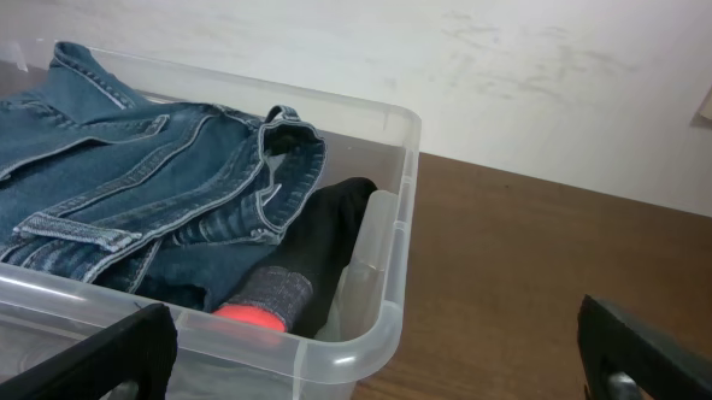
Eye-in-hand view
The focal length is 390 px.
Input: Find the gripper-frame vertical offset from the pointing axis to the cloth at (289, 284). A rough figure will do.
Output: You'd move 7 cm down.
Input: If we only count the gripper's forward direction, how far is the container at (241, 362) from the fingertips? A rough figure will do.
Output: That'd be 2 cm.
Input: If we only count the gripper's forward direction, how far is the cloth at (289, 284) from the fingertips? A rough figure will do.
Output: That'd be 10 cm.
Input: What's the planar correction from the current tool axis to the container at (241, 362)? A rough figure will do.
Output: It's 4 cm left and 4 cm down.
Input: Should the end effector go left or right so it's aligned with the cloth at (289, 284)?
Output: I'm going with left.
